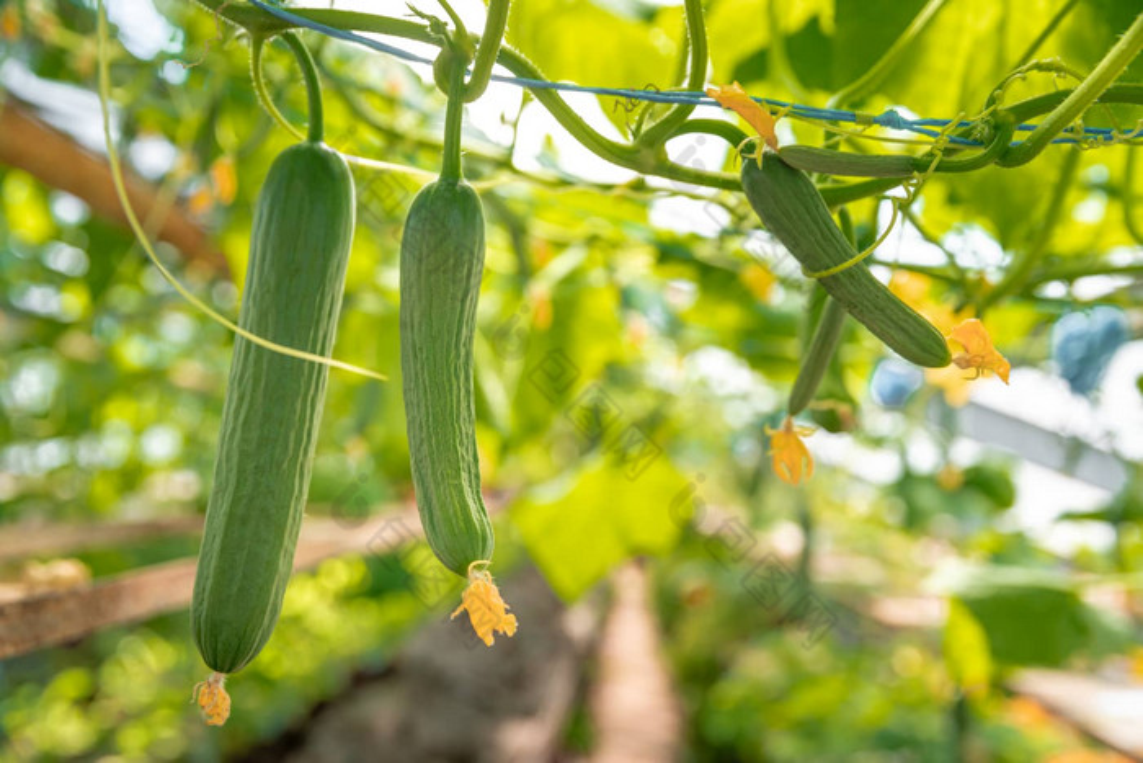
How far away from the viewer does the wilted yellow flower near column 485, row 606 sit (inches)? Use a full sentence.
The estimated depth of the wilted yellow flower near column 485, row 606 from the camera is 12.7 in.
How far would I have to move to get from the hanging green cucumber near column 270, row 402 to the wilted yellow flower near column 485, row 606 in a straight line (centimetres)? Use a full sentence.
The straight-line distance between the hanging green cucumber near column 270, row 402 and the wilted yellow flower near column 485, row 606 is 8.4 cm.
